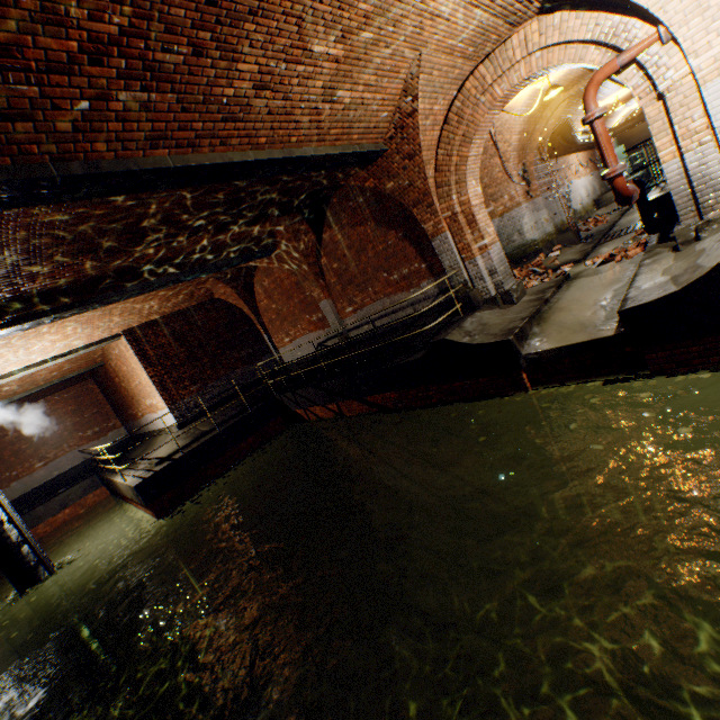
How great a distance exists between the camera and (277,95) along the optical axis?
4762mm

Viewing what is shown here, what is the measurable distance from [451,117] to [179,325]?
11394 millimetres

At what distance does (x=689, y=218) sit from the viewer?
6117mm

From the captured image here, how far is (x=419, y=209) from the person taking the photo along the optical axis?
8.71 m

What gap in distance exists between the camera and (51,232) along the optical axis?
5477mm

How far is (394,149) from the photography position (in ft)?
25.2

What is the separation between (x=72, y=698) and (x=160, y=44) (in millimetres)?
16094

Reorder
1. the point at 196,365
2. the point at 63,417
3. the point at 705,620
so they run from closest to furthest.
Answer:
1. the point at 705,620
2. the point at 196,365
3. the point at 63,417

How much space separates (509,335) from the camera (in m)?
6.67

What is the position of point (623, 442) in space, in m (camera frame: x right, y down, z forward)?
(4.63, 1.45, 6.32)

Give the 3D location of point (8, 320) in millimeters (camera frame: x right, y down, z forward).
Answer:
(-6805, -773, 6969)

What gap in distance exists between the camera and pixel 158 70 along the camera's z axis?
358cm

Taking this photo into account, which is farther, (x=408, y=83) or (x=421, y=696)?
(x=421, y=696)

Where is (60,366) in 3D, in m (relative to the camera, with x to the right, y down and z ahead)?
(-11.86, 0.24, 14.24)

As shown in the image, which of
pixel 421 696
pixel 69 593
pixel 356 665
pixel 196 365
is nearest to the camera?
pixel 421 696

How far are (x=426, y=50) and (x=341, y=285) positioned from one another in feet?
22.4

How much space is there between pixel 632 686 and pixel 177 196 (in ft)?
34.1

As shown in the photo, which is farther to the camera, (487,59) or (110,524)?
(110,524)

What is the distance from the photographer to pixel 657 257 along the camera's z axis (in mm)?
6816

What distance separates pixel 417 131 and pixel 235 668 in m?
13.2

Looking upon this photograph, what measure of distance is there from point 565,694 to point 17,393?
62.4ft

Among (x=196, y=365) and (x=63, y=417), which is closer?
(x=196, y=365)

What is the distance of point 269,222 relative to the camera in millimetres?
9844
